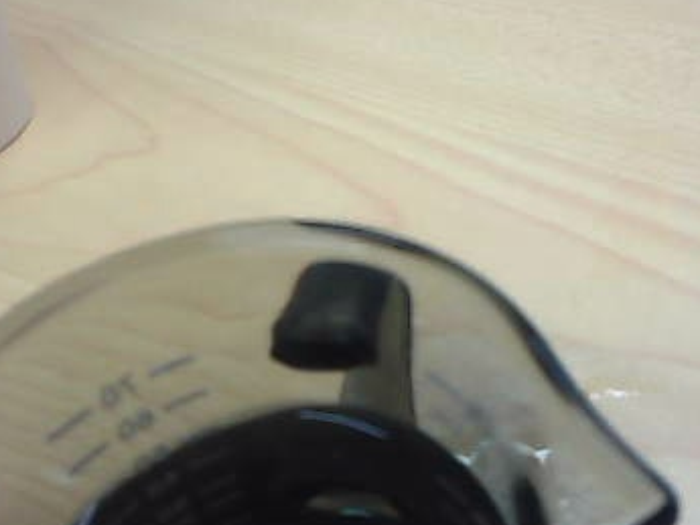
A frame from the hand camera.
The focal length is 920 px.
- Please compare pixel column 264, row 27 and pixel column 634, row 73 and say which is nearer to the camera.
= pixel column 634, row 73
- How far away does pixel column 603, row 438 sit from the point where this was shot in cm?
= 14.0
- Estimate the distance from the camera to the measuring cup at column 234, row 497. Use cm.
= 14.3
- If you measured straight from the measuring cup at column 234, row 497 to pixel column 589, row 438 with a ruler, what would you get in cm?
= 5.5
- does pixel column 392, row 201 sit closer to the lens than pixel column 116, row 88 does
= Yes.
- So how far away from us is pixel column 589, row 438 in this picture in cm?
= 14.1
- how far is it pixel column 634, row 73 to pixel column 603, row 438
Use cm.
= 10.5
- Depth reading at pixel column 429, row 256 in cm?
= 17.6
